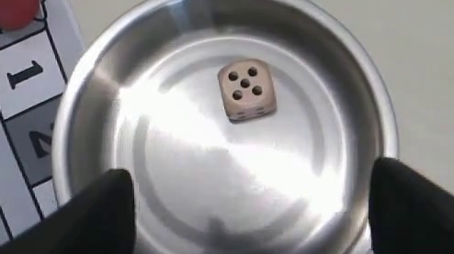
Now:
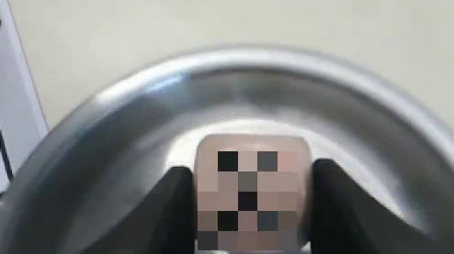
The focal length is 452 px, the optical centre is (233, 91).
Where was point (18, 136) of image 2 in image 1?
[70, 57]
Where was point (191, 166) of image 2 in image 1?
[183, 68]
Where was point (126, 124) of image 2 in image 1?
[140, 35]
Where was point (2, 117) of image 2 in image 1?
[58, 46]
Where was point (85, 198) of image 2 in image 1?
[117, 87]
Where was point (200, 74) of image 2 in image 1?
[184, 0]
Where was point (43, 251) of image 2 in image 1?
[94, 115]
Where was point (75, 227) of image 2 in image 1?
[112, 105]
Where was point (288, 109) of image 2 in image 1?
[242, 27]
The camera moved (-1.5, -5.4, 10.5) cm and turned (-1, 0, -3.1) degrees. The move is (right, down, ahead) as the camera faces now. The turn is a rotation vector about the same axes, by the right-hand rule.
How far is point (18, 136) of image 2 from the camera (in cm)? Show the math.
Match in image 1: (70, 57)
Lens distortion: small
With the camera's turn undone = (70, 57) rotated by (1, 0, 3.1) degrees = (72, 40)
Parallax in y = 40 − 136 = -96 px
Pixels from centre = 40 − 91 = -51 px
Depth = (focal length × move down − pixels from centre × move ahead) / parallax = (452 × (-5.4) − (-51) × 10.5) / (-96) = (-2440.8 − (-535.5)) / (-96) = -1905.3 / (-96) = 19.8 cm
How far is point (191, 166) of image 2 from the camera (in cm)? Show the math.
Match in image 1: (183, 68)
Lens distortion: small
With the camera's turn undone = (183, 68) rotated by (1, 0, 3.1) degrees = (184, 57)
Parallax in y = 57 − 166 = -109 px
Pixels from centre = 57 − 91 = -34 px
Depth = (focal length × move down − pixels from centre × move ahead) / parallax = (452 × (-5.4) − (-34) × 10.5) / (-109) = (-2440.8 − (-357)) / (-109) = -2083.8 / (-109) = 19.1 cm
